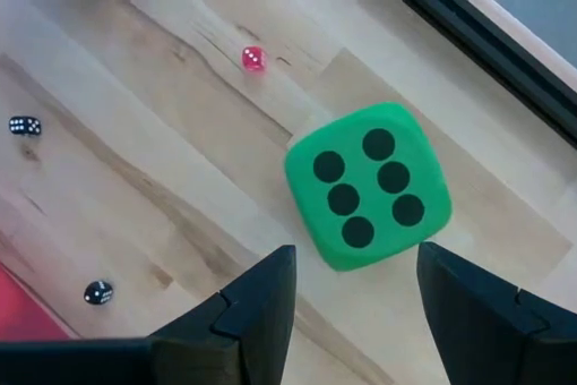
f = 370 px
- Would the green die at (x=365, y=187) remain out ahead of the end effector after it moves 7 in forward? True or false?
- false
- How far do I need to slide sideways to line up with the green die at (x=365, y=187)?
- 0.3 in to the right
